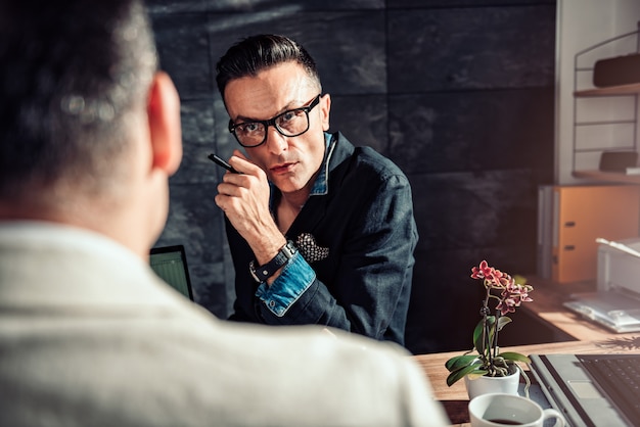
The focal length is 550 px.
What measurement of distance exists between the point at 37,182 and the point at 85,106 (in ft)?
0.21

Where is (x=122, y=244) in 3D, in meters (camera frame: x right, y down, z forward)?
(-0.15, 0.02, 0.42)

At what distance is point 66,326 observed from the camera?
337mm

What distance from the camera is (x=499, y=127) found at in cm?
265

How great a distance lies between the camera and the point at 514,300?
3.46ft

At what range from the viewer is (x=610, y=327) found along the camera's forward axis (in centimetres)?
166

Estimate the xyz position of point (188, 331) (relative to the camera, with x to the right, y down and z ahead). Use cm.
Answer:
(-9, 8, 36)

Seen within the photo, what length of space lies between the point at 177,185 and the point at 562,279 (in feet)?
5.86

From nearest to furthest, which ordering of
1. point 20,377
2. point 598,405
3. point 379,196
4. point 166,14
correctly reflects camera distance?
point 20,377
point 598,405
point 379,196
point 166,14

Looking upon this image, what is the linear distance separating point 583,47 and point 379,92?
3.27 feet

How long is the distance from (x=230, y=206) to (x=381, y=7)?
1.52 meters

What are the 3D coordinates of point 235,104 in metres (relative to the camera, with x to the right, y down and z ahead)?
(-0.22, -0.29, 1.47)

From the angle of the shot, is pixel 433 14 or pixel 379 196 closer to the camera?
pixel 379 196

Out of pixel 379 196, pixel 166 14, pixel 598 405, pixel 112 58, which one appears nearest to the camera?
pixel 112 58

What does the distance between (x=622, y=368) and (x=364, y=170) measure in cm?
75

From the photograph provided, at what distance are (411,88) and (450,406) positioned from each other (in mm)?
1764

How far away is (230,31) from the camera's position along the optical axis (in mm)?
2422

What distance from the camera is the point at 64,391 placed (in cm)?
33

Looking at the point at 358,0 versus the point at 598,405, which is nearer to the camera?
the point at 598,405

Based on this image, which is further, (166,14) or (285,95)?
(166,14)

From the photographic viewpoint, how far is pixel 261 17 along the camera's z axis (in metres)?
2.43

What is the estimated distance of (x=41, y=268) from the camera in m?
0.35

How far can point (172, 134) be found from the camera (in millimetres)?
471
